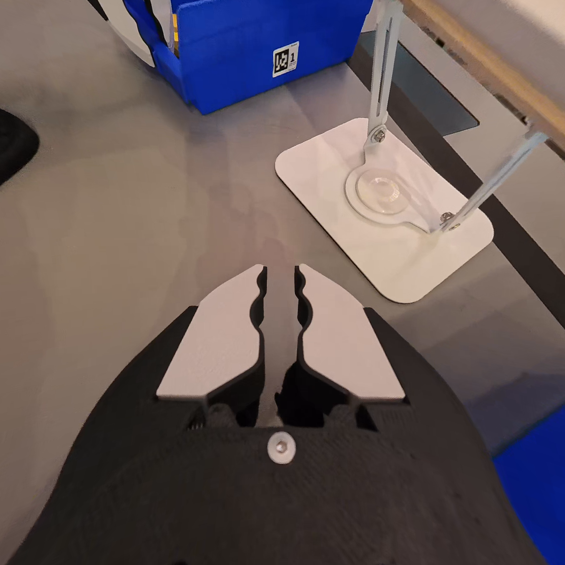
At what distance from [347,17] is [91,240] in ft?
1.364

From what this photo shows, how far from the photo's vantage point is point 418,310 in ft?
0.748

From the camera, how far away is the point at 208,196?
262mm

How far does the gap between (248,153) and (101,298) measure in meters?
0.225

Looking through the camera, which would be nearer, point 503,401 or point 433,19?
point 433,19

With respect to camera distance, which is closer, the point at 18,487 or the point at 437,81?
the point at 18,487

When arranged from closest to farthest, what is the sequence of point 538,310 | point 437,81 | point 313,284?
point 313,284, point 538,310, point 437,81

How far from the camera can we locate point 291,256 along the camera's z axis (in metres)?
0.242

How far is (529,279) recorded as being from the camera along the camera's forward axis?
24.8 cm

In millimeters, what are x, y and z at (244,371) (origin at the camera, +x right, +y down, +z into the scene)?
(-11, 26, 69)

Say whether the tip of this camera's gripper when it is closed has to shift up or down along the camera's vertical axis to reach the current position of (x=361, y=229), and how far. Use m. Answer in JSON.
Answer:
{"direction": "up", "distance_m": 0.048}

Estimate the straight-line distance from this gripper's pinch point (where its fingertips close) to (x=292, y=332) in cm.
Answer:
8.8

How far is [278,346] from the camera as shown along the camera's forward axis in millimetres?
208

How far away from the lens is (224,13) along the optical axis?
226 millimetres

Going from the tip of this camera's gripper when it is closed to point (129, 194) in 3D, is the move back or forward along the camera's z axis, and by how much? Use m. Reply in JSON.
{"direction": "forward", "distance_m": 0.112}

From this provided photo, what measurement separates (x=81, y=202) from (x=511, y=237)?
1.542ft

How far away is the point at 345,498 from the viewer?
0.140 feet

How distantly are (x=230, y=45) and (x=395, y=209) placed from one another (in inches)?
9.80

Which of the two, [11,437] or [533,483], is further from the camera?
[11,437]

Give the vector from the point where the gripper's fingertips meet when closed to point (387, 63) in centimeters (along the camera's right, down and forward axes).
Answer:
(9.4, -18.7, 6.7)

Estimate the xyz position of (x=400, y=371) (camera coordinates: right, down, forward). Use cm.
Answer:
(3.5, 2.6, 7.0)

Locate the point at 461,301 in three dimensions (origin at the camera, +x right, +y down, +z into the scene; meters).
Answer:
(0.177, 0.019, 0.234)

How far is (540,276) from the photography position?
0.822ft

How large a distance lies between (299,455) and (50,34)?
0.609 meters

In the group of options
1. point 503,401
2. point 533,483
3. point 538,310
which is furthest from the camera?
point 538,310

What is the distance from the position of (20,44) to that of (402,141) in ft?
1.809

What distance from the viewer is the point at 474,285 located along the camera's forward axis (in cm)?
24.2
